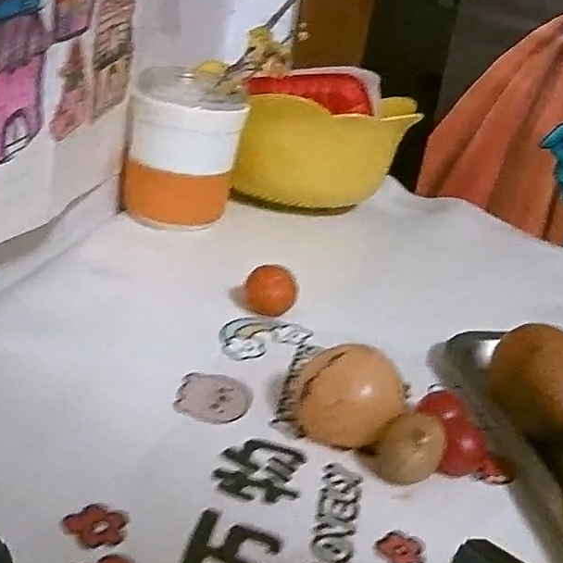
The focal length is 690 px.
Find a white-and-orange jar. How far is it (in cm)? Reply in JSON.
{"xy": [185, 153], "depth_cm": 45.7}
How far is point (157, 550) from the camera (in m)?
0.223
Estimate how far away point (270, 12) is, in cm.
65.5
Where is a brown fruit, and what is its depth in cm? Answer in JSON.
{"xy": [546, 389], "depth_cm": 29.8}
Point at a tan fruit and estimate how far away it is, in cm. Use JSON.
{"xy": [352, 394], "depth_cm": 27.9}
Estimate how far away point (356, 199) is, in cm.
58.1
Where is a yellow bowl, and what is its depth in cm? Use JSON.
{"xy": [319, 148], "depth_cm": 51.2}
